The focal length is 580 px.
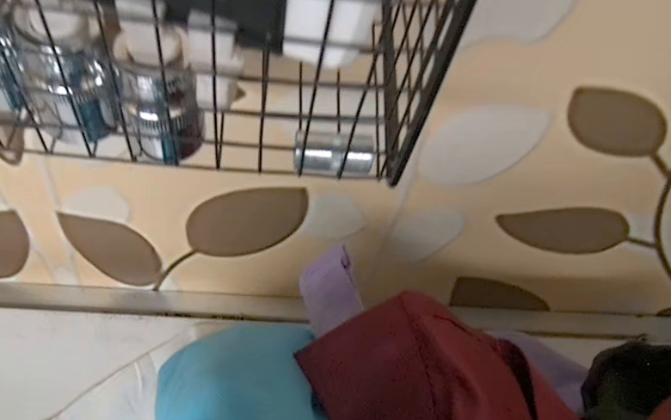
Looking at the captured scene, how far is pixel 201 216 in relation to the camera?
0.447 m

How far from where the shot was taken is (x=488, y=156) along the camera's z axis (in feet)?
1.354

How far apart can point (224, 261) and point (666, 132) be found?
1.068ft

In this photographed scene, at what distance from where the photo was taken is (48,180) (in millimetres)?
414

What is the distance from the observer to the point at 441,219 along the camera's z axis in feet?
1.494

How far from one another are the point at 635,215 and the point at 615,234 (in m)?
0.022

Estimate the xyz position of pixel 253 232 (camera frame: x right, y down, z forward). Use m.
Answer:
(-0.067, 0.019, 0.461)

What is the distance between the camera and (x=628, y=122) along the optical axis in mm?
396

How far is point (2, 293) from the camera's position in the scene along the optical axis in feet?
1.566

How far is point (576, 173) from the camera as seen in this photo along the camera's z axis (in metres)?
0.425

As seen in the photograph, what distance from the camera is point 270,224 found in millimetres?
456

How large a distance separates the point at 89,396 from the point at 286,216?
0.203 meters

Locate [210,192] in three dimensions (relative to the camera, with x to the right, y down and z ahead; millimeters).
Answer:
(-94, -10, 431)

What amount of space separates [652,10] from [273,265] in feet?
0.979

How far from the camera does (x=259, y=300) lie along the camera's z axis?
0.509m

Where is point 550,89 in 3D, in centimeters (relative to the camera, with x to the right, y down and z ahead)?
(12.7, -6.4, 37.6)
